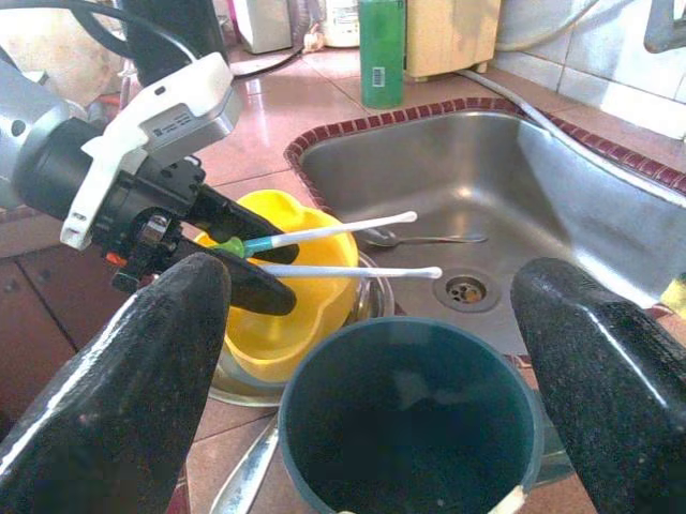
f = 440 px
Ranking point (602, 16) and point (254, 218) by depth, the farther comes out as point (602, 16).
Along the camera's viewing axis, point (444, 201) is 66.9 cm out.
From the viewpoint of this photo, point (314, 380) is 16.9 cm away.
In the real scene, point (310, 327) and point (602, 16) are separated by 55.4 cm, point to point.
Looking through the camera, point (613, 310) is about 7.0 cm away.
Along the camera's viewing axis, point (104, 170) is 18.8 cm out.
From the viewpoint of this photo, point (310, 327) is 23.7 cm away.
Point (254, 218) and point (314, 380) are 13.0 cm apart.
